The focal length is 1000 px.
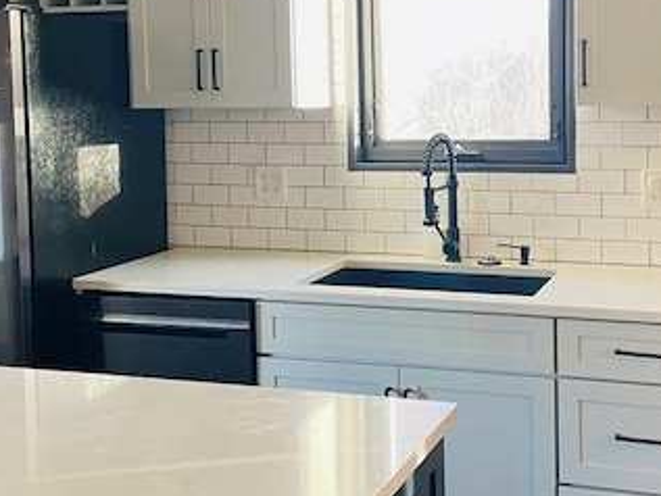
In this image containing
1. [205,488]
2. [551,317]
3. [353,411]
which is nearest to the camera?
[205,488]

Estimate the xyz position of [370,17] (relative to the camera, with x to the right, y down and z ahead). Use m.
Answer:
(0.14, -0.81, 3.44)

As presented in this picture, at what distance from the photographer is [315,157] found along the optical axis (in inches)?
139

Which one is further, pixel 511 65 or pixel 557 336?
pixel 511 65

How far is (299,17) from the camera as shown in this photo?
3191 millimetres

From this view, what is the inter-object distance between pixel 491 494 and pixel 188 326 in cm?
101

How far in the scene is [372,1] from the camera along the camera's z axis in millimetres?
3438

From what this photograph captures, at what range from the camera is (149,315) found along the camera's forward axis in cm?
311

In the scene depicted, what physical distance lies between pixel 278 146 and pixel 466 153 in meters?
0.69

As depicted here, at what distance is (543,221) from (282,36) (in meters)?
1.04

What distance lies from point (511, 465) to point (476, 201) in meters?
0.95

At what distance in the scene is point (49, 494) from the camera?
1501 mm

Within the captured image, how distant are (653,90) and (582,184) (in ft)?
1.64

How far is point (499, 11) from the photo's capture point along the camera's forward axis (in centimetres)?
327

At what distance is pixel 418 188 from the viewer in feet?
11.1

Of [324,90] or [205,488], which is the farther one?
[324,90]

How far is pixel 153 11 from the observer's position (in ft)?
11.0

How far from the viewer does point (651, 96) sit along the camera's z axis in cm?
273

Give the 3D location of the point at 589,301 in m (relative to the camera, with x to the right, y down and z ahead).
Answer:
(0.69, 0.14, 2.63)

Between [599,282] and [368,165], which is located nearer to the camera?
[599,282]

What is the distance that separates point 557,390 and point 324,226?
119cm

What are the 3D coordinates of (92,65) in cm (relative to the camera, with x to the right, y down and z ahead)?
(-76, -59, 327)

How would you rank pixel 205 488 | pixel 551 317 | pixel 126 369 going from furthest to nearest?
pixel 126 369, pixel 551 317, pixel 205 488
